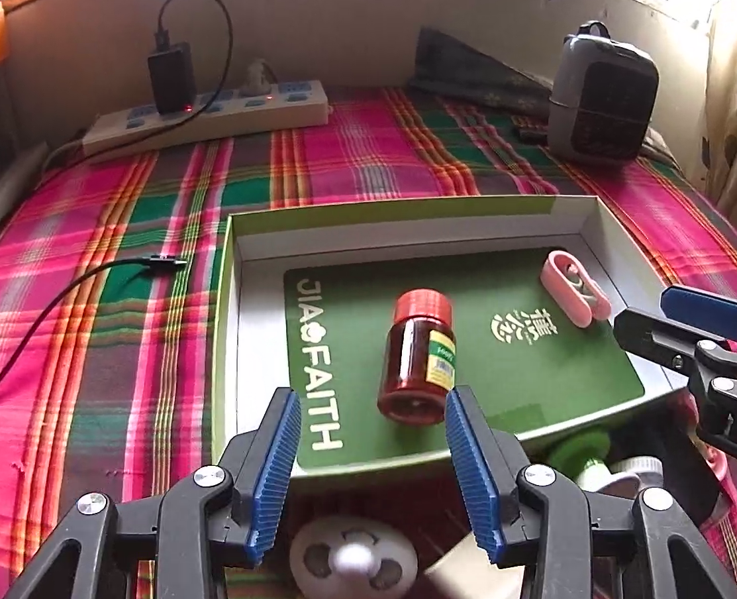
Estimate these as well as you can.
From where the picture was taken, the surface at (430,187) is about 303 millimetres away.
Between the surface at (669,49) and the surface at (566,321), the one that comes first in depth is the surface at (566,321).
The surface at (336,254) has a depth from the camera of 243 millimetres.
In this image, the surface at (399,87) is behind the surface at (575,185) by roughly 131 millimetres.
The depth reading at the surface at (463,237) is 255 millimetres.
